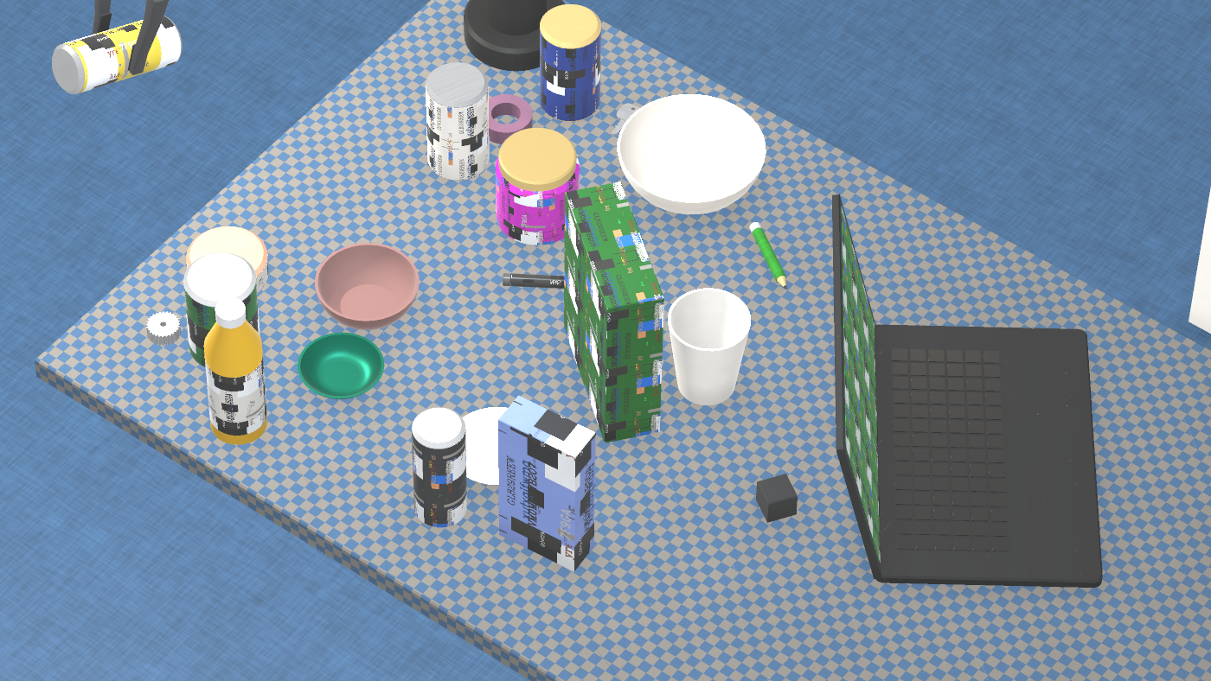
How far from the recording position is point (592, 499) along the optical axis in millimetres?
4542

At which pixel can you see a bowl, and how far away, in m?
[367, 285], 4.824 m

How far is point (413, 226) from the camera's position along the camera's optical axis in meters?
4.885

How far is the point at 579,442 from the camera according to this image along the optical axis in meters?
4.460

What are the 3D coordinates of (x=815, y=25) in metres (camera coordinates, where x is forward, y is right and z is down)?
(6.410, 0.292, -0.439)

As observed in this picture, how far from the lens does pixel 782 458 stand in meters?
4.684

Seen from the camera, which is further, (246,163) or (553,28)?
(246,163)

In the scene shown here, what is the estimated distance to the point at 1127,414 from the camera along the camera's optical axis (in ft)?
15.511

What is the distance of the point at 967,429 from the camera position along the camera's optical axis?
4.696m

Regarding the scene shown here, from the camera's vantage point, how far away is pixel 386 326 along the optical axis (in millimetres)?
4767

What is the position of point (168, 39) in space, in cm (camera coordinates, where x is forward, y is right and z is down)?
(474.4, -45.1, -31.1)

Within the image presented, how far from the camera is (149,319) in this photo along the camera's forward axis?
477.7 centimetres

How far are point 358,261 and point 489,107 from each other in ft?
0.866

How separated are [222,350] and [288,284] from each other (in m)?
0.256

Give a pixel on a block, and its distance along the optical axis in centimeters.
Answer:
(776, 498), 461.0 centimeters

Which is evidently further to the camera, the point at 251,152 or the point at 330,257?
the point at 251,152

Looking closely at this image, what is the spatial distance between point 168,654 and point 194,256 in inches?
39.58

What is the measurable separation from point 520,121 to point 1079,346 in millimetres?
660

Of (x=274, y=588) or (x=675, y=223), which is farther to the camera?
(x=274, y=588)
